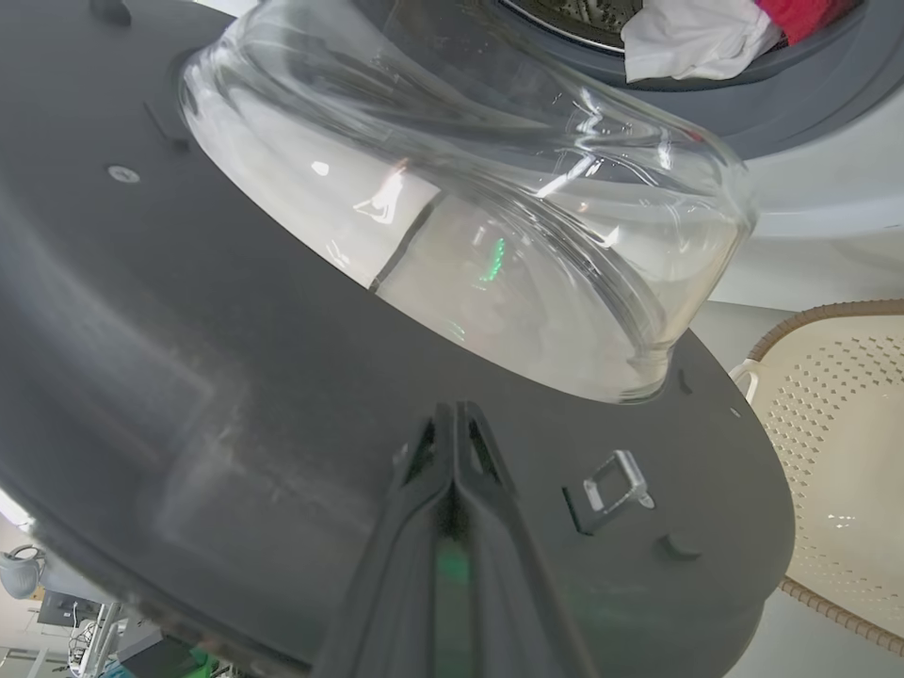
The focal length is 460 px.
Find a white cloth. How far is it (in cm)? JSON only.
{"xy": [695, 39], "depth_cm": 32.5}
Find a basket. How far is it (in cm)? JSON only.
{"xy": [895, 384], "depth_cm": 36.6}
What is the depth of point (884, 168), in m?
0.273
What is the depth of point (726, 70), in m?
0.320
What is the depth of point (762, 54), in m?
0.308
